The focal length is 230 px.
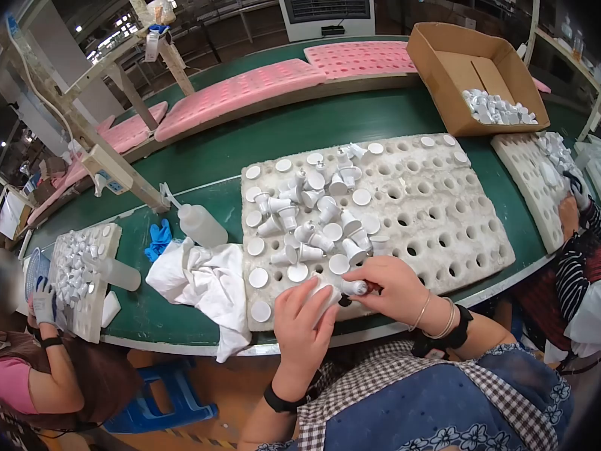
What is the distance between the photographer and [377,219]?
1.311 ft

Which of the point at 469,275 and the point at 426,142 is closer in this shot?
the point at 469,275

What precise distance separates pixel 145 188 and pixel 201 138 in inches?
11.73

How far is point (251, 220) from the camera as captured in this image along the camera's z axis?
444mm

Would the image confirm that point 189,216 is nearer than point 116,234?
Yes

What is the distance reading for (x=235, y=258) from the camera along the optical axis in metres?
0.430

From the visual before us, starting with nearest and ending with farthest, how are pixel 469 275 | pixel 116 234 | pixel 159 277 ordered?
pixel 469 275 < pixel 159 277 < pixel 116 234

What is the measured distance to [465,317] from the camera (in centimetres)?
25.4

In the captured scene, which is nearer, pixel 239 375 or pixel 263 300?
pixel 263 300

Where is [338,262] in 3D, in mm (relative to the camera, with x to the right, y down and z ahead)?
(65, 62, 382)

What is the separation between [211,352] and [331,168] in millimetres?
448

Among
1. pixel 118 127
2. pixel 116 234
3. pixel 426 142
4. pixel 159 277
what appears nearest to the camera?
pixel 159 277

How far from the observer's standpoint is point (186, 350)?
0.388 metres

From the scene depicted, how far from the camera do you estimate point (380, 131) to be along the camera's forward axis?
1.997ft

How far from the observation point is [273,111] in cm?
68.5

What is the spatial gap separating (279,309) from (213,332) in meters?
0.194

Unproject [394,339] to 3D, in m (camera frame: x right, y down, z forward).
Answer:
(0.199, 0.236, 0.411)

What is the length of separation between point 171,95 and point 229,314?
1.074 meters

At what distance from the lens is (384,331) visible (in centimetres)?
36.2

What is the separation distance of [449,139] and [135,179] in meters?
0.762

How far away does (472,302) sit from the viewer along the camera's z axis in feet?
1.115

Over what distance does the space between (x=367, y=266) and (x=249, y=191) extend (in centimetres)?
29.5

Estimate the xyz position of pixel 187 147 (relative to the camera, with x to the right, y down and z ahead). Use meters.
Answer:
(-0.372, -0.259, 0.665)
